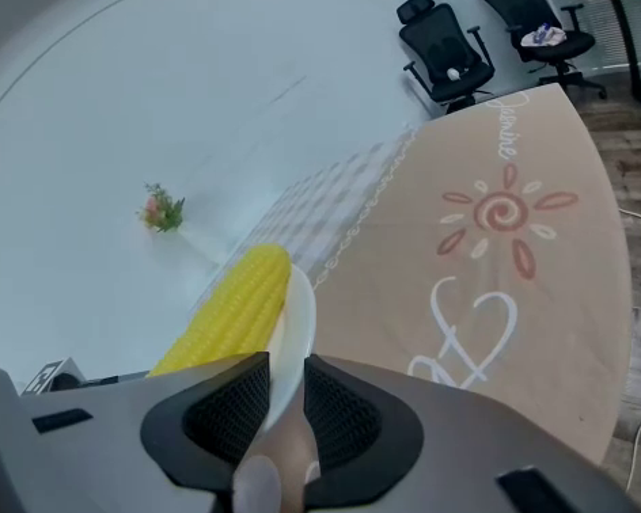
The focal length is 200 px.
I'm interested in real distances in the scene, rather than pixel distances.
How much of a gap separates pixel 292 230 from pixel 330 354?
290mm

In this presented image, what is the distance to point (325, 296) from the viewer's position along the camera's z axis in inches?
8.34

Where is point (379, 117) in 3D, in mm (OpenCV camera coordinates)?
(411, -909, 1194)

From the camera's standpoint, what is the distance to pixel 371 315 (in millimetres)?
160

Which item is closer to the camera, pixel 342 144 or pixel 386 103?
pixel 342 144

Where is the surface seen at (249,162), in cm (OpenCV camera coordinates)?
(-29.6, -40.5, 79.0)

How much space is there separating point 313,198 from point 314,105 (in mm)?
818

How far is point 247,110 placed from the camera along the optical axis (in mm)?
754

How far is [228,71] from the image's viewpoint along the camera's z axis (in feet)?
2.221

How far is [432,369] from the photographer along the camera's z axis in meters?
0.105

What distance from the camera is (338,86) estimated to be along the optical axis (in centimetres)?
100.0

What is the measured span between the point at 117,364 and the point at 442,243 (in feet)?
3.654

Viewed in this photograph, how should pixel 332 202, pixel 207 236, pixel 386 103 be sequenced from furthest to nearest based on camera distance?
pixel 386 103 > pixel 207 236 > pixel 332 202

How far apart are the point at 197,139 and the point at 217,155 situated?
0.109m

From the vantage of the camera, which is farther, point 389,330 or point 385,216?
point 385,216

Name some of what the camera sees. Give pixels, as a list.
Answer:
- corn (230, 310)

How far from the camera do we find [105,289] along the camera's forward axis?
0.527 metres

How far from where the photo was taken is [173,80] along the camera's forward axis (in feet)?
1.831
